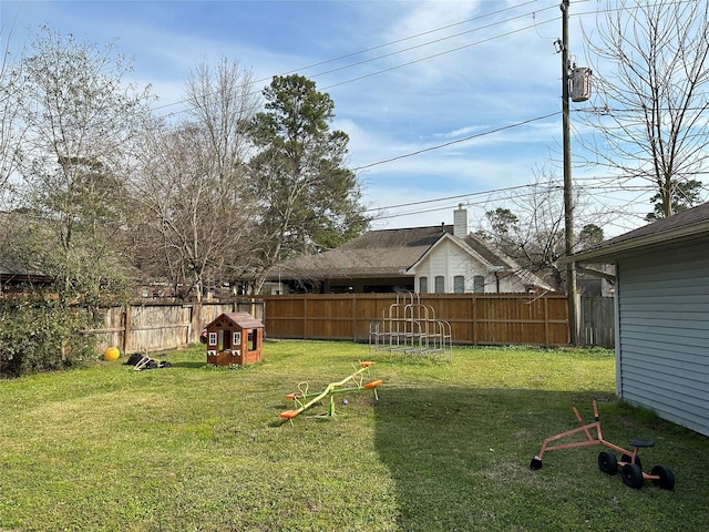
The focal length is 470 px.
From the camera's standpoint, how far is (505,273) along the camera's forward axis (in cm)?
1828

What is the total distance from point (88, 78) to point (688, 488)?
40.5 ft

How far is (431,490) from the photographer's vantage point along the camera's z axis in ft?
11.8

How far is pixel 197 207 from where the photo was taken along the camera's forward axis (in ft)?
50.1

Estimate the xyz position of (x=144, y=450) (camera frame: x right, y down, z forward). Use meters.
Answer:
(-2.06, 1.81, 4.57)

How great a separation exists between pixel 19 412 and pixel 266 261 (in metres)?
14.8

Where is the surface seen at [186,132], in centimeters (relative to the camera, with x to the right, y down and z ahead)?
(-580, -461, 1608)

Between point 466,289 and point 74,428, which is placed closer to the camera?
point 74,428

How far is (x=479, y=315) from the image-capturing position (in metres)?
14.3

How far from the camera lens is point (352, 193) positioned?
953 inches

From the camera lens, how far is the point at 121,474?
3914mm

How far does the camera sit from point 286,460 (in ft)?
14.1

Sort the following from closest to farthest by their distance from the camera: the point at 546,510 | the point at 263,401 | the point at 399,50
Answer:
the point at 546,510, the point at 263,401, the point at 399,50

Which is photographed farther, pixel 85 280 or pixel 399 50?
pixel 399 50

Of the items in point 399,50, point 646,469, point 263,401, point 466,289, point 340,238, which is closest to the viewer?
point 646,469

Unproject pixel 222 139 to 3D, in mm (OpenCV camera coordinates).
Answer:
(-4757, -4558, 16719)

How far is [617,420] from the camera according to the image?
5.68 metres

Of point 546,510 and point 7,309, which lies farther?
point 7,309

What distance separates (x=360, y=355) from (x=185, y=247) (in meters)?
6.94

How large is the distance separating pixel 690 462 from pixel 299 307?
538 inches

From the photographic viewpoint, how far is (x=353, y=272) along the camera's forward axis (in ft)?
69.1

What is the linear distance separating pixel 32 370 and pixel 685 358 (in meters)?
10.7

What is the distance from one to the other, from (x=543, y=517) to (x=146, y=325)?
445 inches
